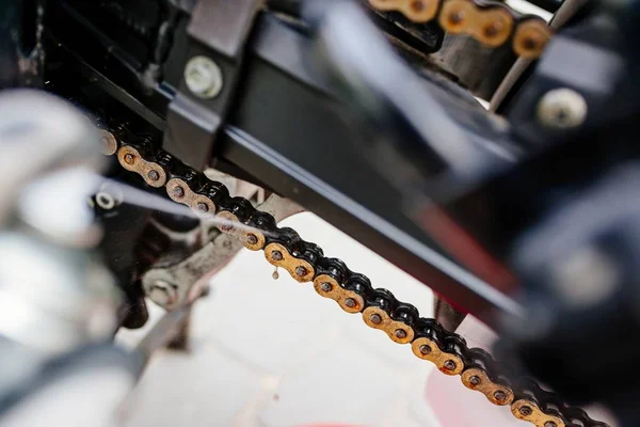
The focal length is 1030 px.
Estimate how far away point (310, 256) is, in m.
0.557
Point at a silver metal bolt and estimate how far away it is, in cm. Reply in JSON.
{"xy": [562, 109], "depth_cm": 42.6}
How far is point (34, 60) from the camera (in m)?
0.473
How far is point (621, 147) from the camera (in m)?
0.413
